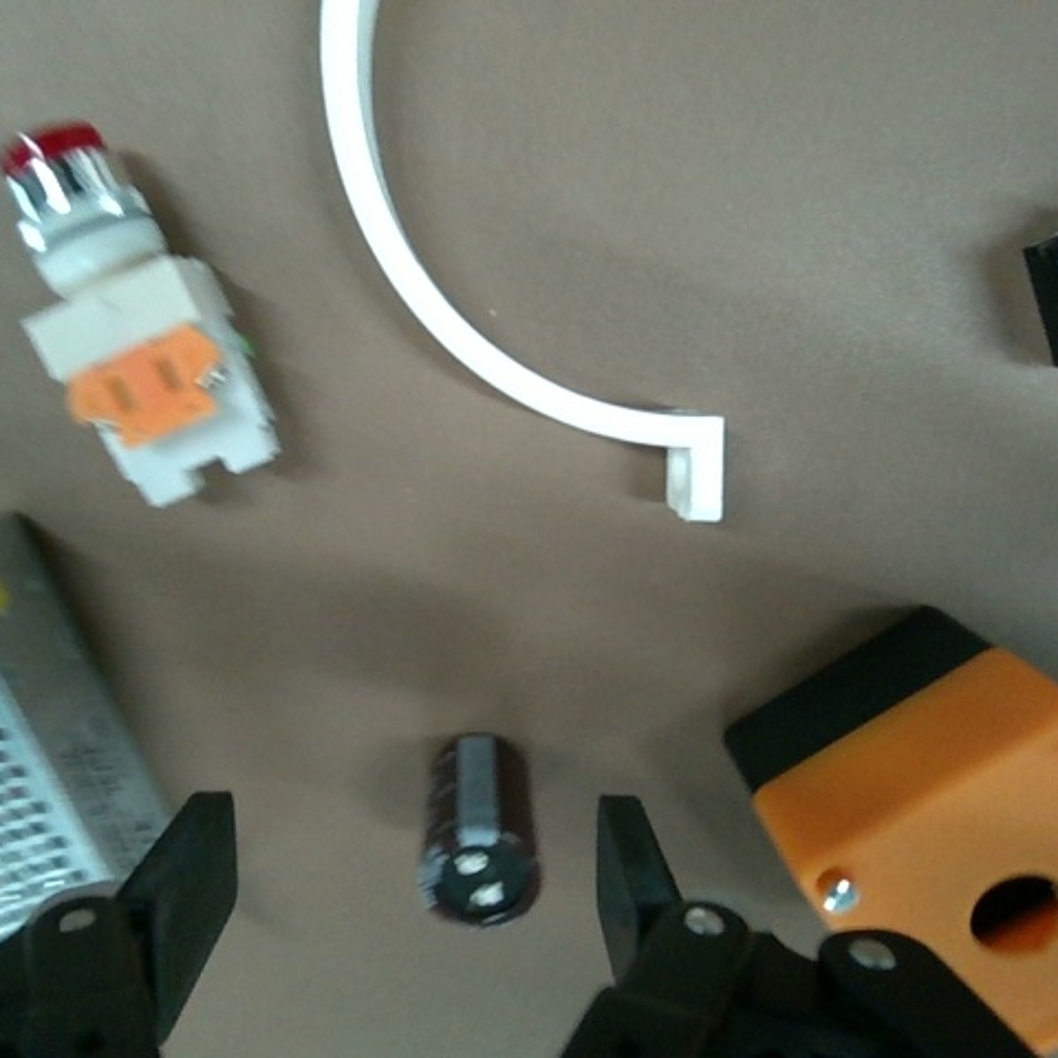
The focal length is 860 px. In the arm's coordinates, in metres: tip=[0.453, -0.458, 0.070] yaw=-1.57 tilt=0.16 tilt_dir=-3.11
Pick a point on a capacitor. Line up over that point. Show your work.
Capacitor: pixel (483, 827)
Going straight down, the gripper lands at: (428, 692)
Offset right in the image: about 0.014 m
Offset up in the image: about -0.013 m
Image right, in the arm's axes = (cos(yaw), sin(yaw)) = (cos(-1.57), sin(-1.57)) = (0.001, -1.000)
Image up, in the arm's axes = (-sin(yaw), cos(yaw)) = (1.000, 0.001)
Move = offset right * image right + offset up * image up = 0.014 * (0.001, -1.000) + (-0.013) * (1.000, 0.001) = (-0.013, -0.014) m
Target = tip + move = (0.453, -0.458) + (-0.013, -0.014) = (0.440, -0.472) m
Length of the move = sqrt((-0.013)^2 + (-0.014)^2) = 0.019 m
Lined up already (within 0.02 m)? 0.019 < 0.02, so yes
